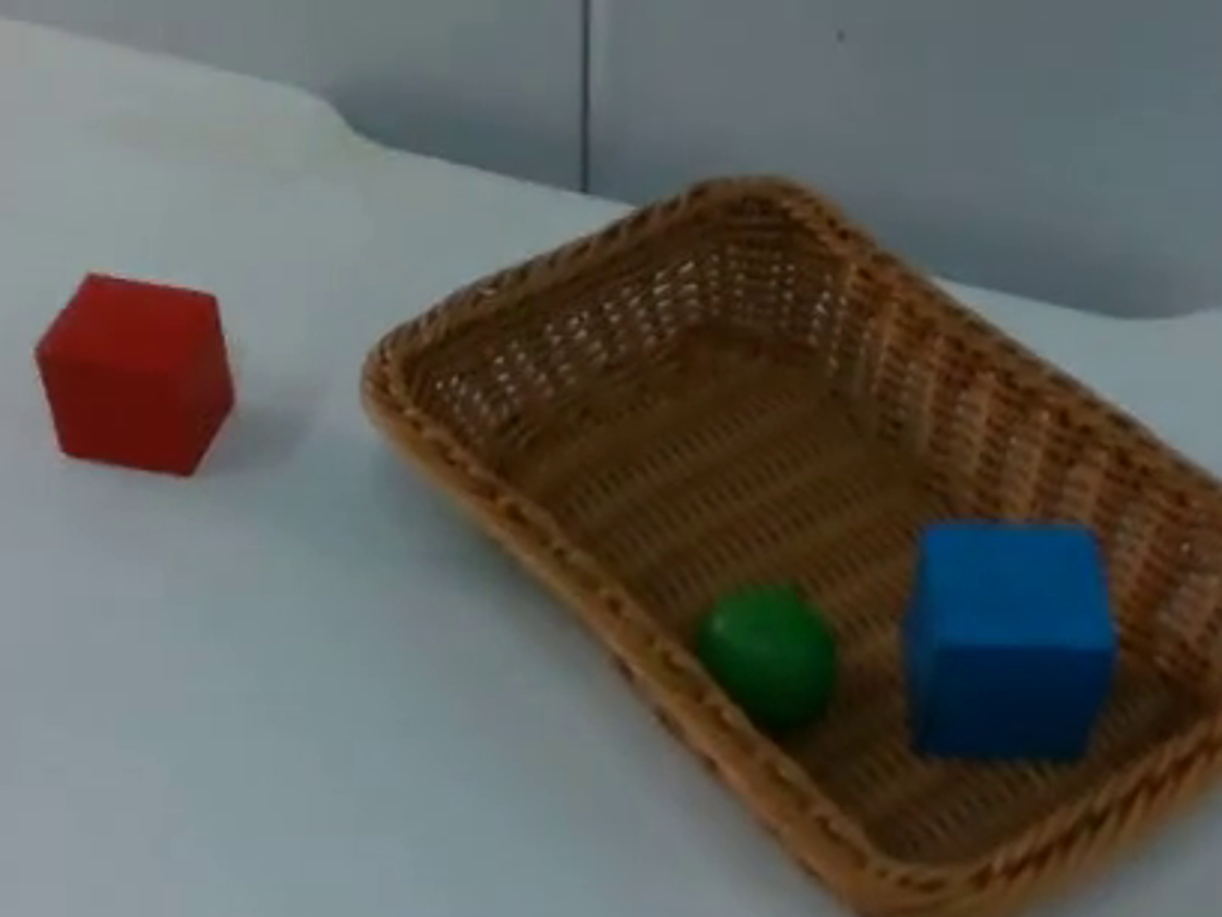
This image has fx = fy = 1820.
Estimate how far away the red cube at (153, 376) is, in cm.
64.3
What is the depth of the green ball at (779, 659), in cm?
53.7
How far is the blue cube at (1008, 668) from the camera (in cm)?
53.8
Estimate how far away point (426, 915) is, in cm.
52.3
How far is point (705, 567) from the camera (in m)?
0.604
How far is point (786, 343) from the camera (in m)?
0.680
